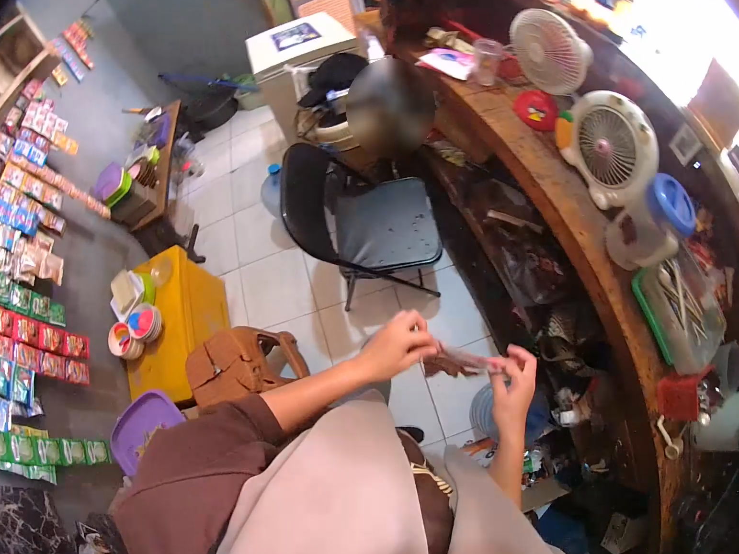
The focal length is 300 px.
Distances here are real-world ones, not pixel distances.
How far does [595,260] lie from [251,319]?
1590mm

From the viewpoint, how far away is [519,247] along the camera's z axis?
86.1cm

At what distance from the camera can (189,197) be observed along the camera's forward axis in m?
1.987

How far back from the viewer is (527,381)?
0.363 m

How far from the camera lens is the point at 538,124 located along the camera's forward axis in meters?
0.631

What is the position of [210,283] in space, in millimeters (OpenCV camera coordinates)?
(-883, 30, 1466)

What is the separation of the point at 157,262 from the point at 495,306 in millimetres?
1701

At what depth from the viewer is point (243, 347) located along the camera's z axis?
947mm

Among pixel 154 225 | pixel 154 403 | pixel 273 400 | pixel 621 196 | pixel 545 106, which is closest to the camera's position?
pixel 273 400

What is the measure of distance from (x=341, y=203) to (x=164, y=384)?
1.103m

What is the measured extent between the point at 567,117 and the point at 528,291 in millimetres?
541

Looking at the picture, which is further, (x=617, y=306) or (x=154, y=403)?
(x=154, y=403)

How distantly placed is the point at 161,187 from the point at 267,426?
1.729 metres

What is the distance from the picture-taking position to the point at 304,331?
1499mm

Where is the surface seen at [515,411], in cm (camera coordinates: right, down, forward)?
(20.6, 18.7, 34.7)

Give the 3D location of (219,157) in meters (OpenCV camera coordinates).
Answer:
(-1.210, -0.984, 2.035)

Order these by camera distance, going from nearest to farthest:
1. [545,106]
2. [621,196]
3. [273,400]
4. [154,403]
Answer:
1. [273,400]
2. [621,196]
3. [545,106]
4. [154,403]

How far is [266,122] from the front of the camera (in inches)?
82.64

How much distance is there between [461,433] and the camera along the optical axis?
124.3 cm

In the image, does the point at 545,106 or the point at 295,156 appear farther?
the point at 295,156

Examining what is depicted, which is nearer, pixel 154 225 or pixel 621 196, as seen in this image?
pixel 621 196

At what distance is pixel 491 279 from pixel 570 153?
0.882 m

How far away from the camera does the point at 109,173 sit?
1108 mm
